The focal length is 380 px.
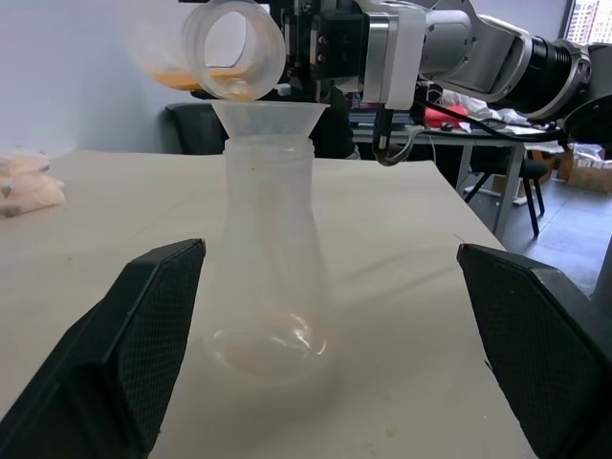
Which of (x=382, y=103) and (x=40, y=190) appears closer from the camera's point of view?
(x=382, y=103)

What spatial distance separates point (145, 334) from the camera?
0.212 ft

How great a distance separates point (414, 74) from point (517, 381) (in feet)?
0.557

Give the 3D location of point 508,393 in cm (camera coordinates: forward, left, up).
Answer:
(7.8, -4.3, -3.4)

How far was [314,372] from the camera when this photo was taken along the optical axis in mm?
223

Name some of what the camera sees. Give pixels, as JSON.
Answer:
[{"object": "bottle", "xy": [271, 258]}, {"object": "funnel", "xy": [271, 118]}]

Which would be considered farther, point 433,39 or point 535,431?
point 433,39

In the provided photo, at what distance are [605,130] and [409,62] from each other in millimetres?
207

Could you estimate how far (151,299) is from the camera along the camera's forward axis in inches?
2.64

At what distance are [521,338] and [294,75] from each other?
0.180 meters

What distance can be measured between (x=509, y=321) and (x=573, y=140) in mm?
308

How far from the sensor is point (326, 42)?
0.190 meters

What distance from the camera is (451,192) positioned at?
1.839 feet

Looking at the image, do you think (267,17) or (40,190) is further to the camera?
(40,190)

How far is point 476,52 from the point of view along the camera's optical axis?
26.4cm

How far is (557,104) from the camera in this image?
291mm

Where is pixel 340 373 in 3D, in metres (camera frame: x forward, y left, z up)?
(0.223, -0.021, -0.084)

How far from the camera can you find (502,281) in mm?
81
